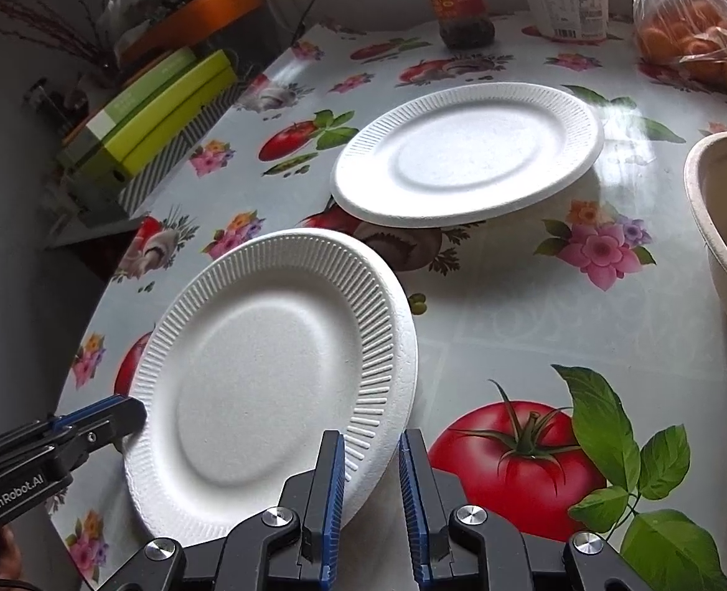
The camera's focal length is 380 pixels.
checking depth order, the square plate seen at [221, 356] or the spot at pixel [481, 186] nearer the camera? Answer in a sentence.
I don't see the square plate anywhere in the frame.
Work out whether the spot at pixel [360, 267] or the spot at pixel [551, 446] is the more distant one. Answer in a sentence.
The spot at pixel [360, 267] lies farther out.
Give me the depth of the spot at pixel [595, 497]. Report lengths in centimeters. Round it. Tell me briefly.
10 centimeters.
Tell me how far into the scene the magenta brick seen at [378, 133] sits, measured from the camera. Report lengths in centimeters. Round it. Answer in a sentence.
I can't see the magenta brick here.
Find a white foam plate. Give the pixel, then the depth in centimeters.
[268, 381], 17 centimeters
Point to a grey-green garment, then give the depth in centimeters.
There isn't a grey-green garment in this view.
